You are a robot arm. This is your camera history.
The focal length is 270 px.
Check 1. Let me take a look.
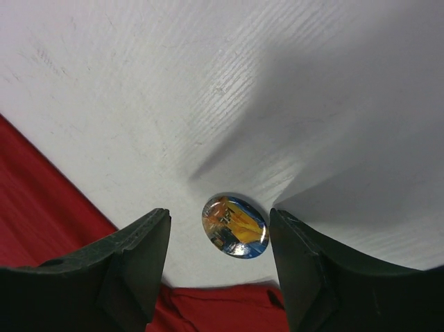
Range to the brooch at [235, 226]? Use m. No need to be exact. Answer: ~0.16 m
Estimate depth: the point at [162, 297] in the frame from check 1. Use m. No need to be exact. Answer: ~0.24 m
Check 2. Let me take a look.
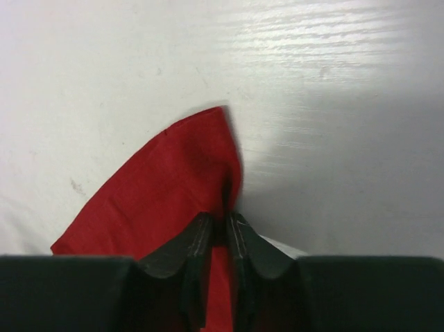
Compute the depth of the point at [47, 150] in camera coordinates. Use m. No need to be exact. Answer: ~0.24 m
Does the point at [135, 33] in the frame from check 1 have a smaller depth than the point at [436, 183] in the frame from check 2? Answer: no
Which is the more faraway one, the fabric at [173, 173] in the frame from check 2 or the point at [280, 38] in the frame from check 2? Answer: the fabric at [173, 173] in the frame from check 2
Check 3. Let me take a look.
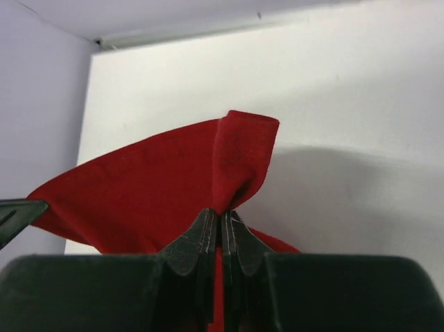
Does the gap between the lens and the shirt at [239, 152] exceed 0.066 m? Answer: yes
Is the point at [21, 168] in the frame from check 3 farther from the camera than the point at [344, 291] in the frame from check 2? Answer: yes
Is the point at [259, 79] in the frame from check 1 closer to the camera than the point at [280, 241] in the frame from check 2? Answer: yes
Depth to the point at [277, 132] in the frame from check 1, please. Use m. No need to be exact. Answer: ~0.13 m
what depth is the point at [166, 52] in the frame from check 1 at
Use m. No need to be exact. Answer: ~0.13 m
